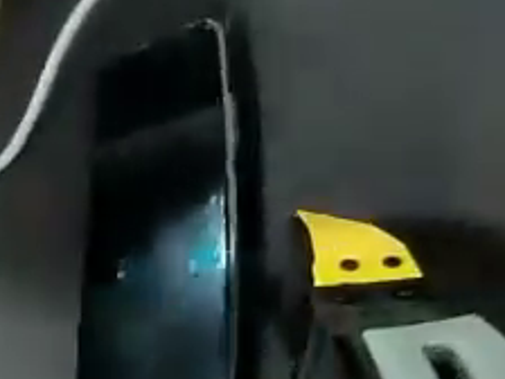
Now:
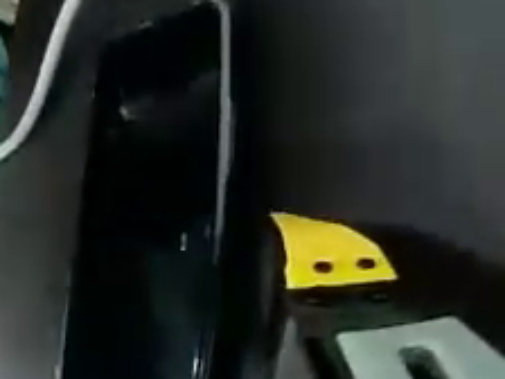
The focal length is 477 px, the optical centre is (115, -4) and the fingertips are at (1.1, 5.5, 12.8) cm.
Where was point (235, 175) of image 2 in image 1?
[238, 162]
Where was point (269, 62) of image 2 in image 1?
[258, 70]
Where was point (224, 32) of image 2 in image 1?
[221, 47]
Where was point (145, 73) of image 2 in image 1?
[150, 81]
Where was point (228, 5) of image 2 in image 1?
[222, 26]
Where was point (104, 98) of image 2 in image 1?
[113, 102]
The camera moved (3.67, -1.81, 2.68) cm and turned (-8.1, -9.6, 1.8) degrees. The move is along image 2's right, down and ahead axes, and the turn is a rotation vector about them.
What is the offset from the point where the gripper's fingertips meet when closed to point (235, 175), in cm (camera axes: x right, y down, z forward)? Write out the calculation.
Match in image 1: (238, 162)
Lens distortion: large, but it mostly cancels out here
Corrected for the turn = (238, 162) rotated by (8.1, 9.6, -1.8) degrees = (326, 92)
Parallax in x = 326 - 235 = 91 px
Pixels from centre = 326 - 115 = 211 px
Depth = (focal length * move right - pixels from centre * move ahead) / parallax = (477 * 3.67 - 211 * 2.68) / 91 = (1750.59 - 565.48) / 91 = 1185.11 / 91 = 13.0 cm
Right of the camera: about 3.5 cm
Down from the camera: about 5.3 cm
From the fingertips = (right, down, depth) - fingertips = (3.5, 5.3, 13.0) - (1.1, 5.5, 12.8) = (2.4, -0.2, 0.2) cm
Would the fingertips close on that exact spot? maybe
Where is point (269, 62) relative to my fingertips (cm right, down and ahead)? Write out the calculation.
Match in image 1: (258, 70)
Lens distortion: small
Corrected for the turn = (258, 70) rotated by (8.1, 9.6, -1.8) degrees = (350, -2)
Parallax in x = 350 - 269 = 81 px
Pixels from centre = 350 - 115 = 235 px
Depth = (focal length * move right - pixels from centre * move ahead) / parallax = (477 * 3.67 - 235 * 2.68) / 81 = (1750.59 - 629.8) / 81 = 1120.79 / 81 = 13.8 cm
Right of the camera: about 4.7 cm
Down from the camera: about 2.0 cm
From the fingertips = (right, down, depth) - fingertips = (4.7, 2.0, 13.8) - (1.1, 5.5, 12.8) = (3.6, -3.5, 1.0) cm
Would the fingertips close on that exact spot? no
